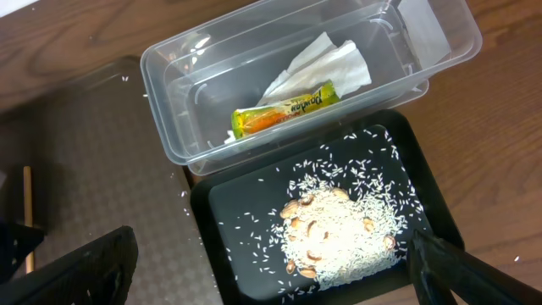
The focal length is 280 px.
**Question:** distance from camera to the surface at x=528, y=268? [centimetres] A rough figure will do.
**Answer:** 31

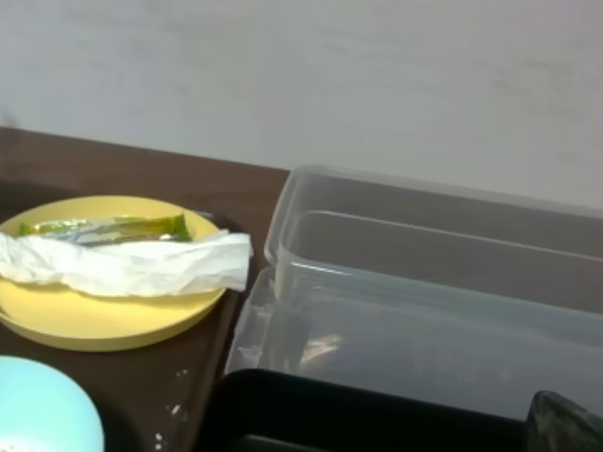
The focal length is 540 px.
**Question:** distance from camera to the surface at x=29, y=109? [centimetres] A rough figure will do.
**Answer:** 61

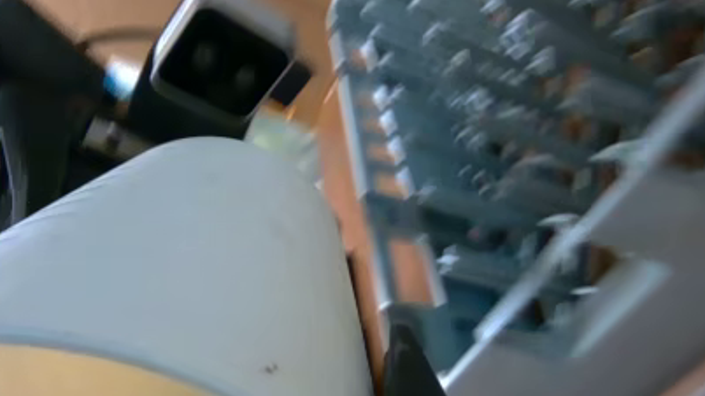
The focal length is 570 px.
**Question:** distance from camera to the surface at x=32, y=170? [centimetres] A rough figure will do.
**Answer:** 17

